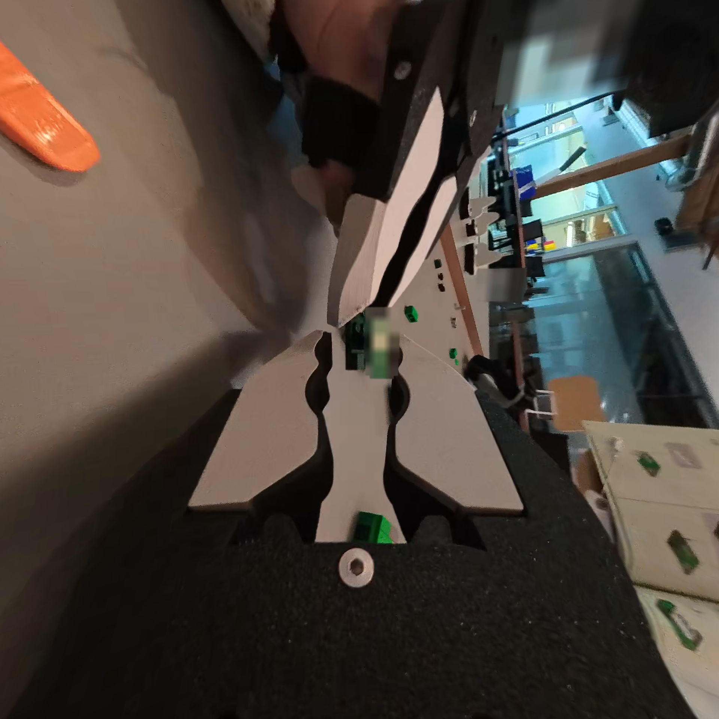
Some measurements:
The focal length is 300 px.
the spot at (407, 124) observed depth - 10 centimeters
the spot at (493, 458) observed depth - 7 centimeters
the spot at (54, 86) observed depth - 8 centimeters
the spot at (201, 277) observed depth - 11 centimeters
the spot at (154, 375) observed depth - 10 centimeters
